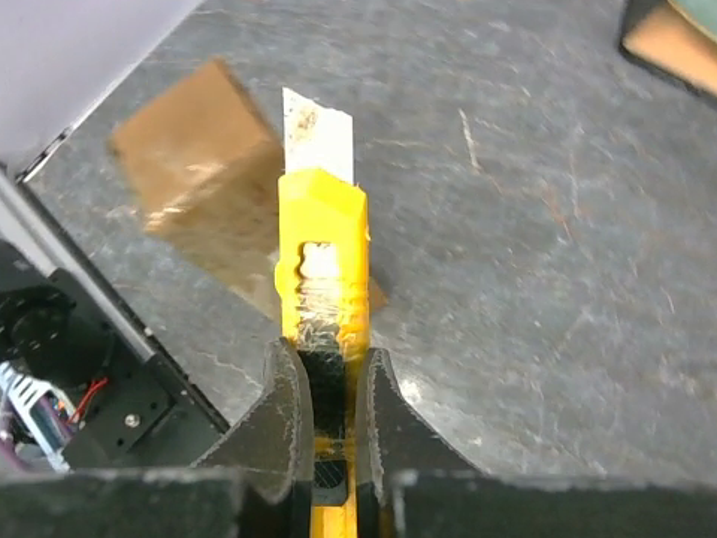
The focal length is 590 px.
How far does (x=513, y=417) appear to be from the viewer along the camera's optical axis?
0.41 m

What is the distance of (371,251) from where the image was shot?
0.49 meters

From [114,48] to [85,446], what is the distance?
46.4cm

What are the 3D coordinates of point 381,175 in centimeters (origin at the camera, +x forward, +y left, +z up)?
(51.8, -2.0, 8.2)

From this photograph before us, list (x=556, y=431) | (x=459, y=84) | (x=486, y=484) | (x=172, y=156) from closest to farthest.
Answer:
(x=486, y=484)
(x=172, y=156)
(x=556, y=431)
(x=459, y=84)

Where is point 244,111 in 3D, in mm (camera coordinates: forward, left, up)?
(277, 54, 75)

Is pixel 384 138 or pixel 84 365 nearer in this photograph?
pixel 84 365

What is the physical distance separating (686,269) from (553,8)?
27.1 cm

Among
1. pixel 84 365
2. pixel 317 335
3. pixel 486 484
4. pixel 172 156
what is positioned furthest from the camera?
pixel 84 365

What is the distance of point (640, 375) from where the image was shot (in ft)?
1.32

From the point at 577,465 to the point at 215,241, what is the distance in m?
0.28

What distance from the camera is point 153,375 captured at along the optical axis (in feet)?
1.63

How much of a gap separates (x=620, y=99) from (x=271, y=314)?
1.110 ft

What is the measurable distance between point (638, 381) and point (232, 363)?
1.022 feet

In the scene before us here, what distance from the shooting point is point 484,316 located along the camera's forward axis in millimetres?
448

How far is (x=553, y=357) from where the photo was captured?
423 millimetres

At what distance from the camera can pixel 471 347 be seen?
442mm

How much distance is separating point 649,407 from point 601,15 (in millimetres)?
343

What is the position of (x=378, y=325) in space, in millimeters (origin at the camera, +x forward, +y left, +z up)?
(468, -16, -45)

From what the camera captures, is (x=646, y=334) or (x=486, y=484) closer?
(x=486, y=484)

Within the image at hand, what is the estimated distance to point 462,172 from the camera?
49.9 centimetres

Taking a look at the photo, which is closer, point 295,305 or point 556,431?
point 295,305

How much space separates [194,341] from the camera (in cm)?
50.6
